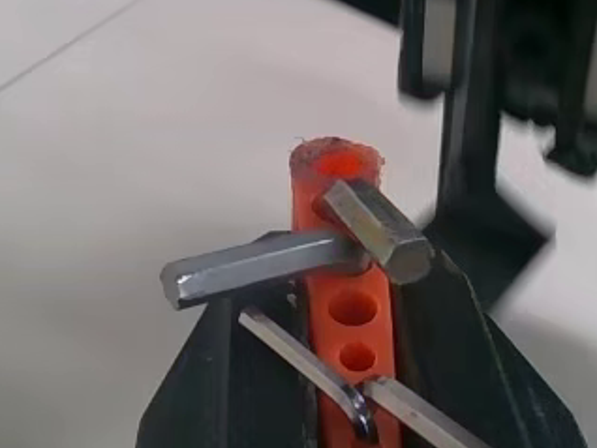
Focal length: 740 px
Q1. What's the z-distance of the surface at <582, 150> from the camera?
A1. 14.7 cm

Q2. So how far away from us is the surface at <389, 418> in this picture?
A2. 6.6 cm

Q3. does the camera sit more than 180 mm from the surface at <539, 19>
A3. Nope

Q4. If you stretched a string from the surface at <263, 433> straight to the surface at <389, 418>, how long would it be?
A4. 1.1 cm

